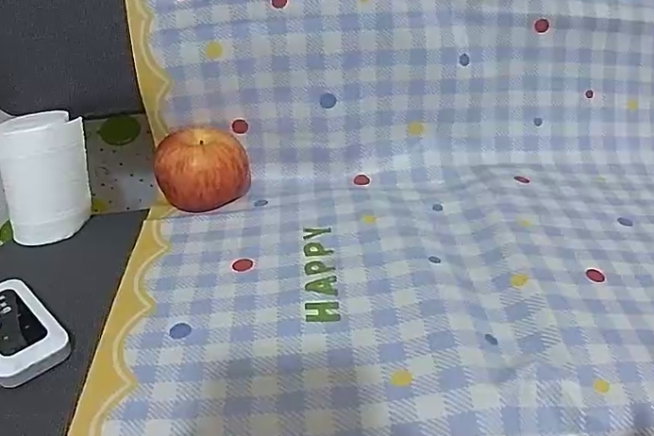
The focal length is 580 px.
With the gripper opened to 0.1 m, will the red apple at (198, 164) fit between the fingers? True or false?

True

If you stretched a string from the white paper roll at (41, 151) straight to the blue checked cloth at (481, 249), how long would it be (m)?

I'd say 0.357 m.

